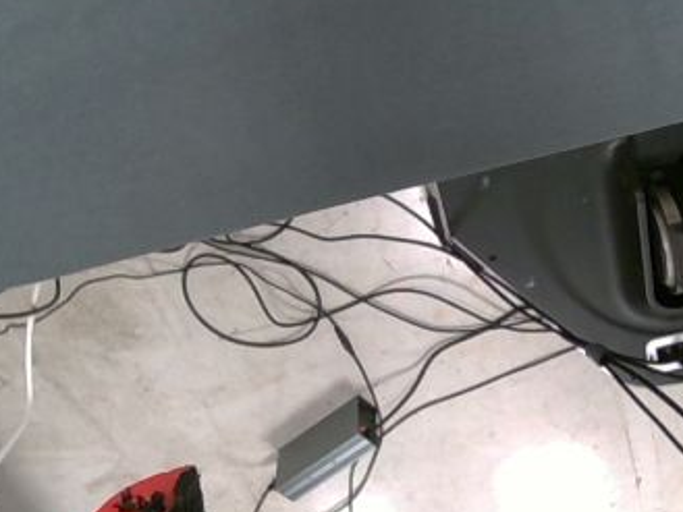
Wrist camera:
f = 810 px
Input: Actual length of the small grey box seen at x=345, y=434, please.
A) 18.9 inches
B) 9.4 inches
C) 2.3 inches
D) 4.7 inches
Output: B
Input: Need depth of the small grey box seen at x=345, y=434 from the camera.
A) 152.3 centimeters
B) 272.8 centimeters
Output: A
